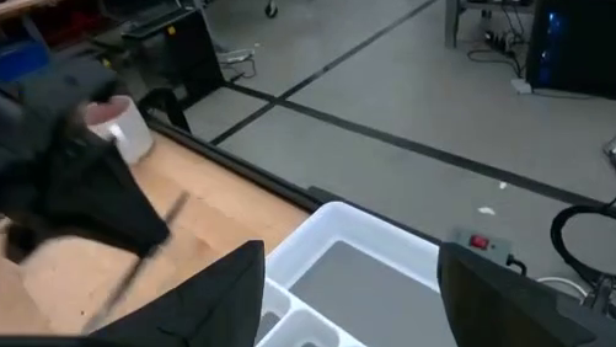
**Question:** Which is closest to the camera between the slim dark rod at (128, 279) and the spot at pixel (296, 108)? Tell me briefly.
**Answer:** Closer: the slim dark rod at (128, 279)

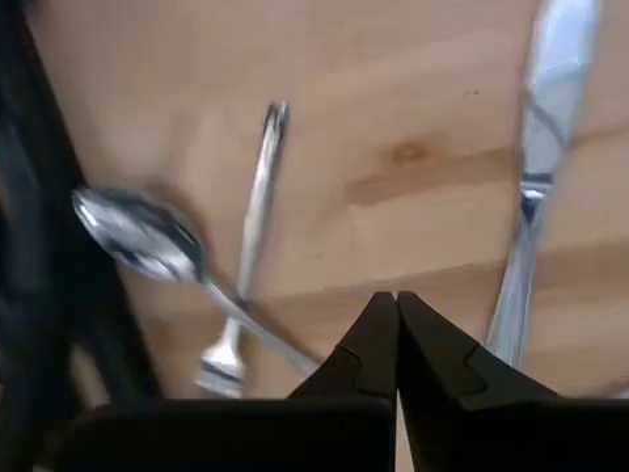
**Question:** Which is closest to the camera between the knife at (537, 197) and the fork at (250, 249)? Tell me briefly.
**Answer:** Closer: the knife

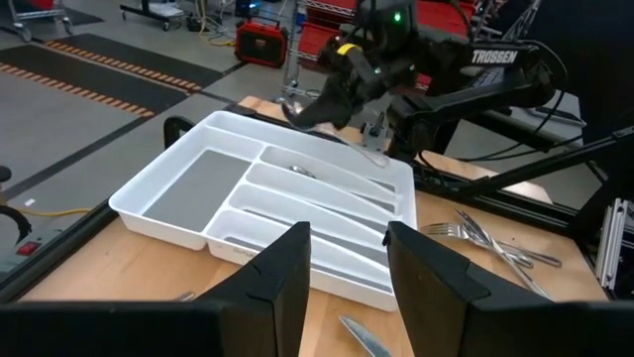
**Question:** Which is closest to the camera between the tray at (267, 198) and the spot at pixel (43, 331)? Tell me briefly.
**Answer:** Closer: the spot at pixel (43, 331)

